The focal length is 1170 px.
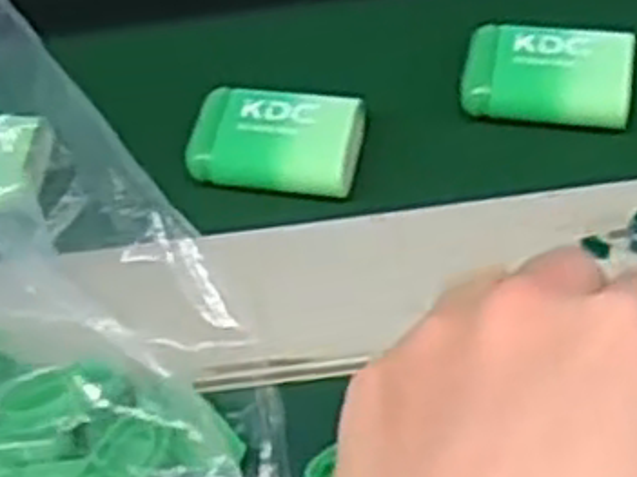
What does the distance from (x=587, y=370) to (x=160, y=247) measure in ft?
0.466

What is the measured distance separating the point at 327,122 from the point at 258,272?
6.5 cm

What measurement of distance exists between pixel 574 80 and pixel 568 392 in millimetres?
165

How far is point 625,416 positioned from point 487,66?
0.569 ft

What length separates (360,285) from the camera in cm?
32.5

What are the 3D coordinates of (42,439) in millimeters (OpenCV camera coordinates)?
(-72, 52, 306)

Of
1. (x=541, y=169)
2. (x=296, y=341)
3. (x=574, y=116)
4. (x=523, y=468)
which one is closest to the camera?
(x=523, y=468)

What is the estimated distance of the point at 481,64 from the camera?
0.369m

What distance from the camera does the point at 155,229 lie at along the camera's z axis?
1.067 ft

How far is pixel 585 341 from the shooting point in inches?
8.79

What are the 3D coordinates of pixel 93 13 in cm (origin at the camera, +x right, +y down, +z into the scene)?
(-10.2, -10.2, 53.4)

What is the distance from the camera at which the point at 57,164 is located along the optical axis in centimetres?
33.4

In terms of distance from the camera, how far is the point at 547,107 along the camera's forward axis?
14.22 inches

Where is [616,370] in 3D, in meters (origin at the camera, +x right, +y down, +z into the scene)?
(0.056, 0.025, 0.221)

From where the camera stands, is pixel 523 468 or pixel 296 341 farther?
pixel 296 341

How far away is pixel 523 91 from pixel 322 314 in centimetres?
10.1

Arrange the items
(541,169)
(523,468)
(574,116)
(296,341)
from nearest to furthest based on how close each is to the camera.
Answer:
1. (523,468)
2. (296,341)
3. (574,116)
4. (541,169)

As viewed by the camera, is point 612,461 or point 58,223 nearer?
point 612,461

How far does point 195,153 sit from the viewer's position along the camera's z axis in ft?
1.192

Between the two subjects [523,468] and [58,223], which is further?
[58,223]

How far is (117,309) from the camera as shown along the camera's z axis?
32.2cm

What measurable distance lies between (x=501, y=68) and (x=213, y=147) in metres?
0.093

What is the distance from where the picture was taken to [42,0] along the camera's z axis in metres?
0.516
